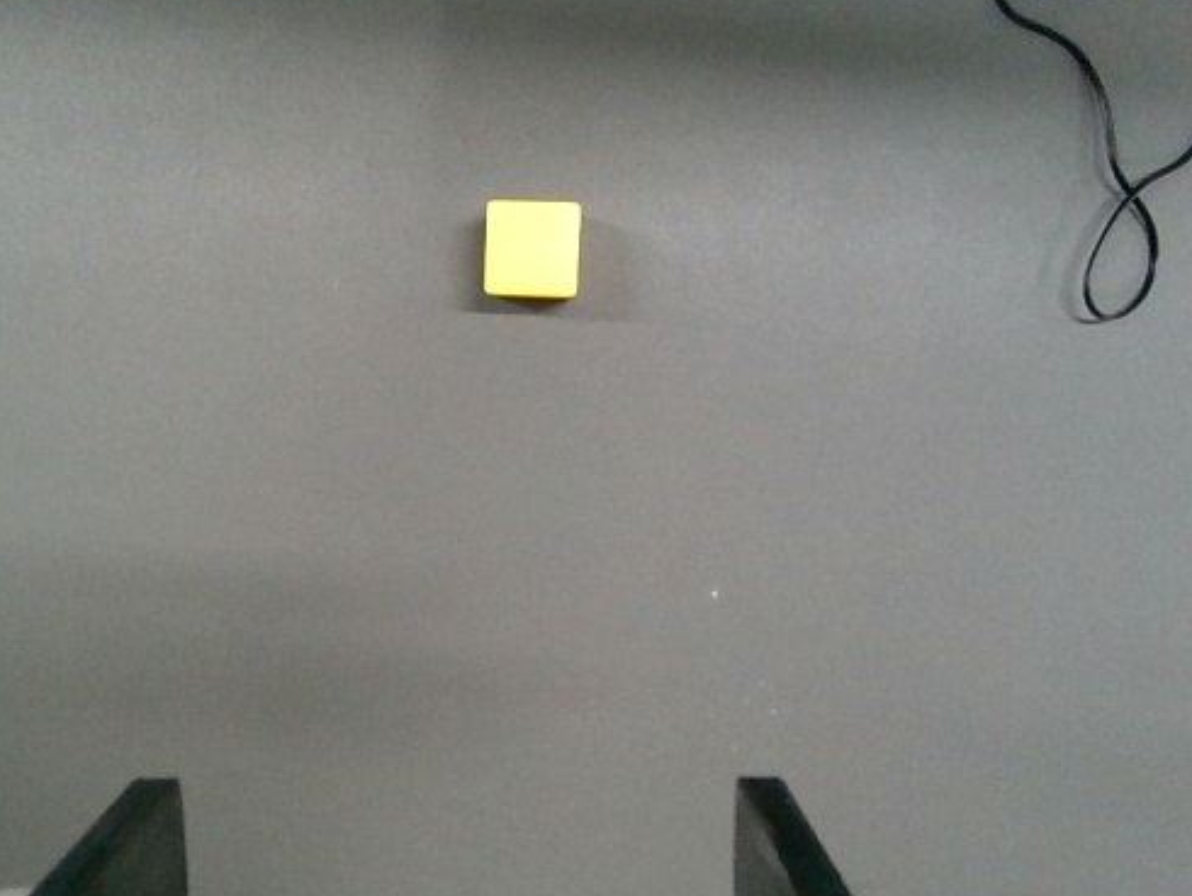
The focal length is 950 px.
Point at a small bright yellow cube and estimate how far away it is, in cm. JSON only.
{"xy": [531, 232], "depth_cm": 50.6}
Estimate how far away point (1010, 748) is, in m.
0.59
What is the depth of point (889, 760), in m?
0.60
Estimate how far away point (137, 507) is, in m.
0.59
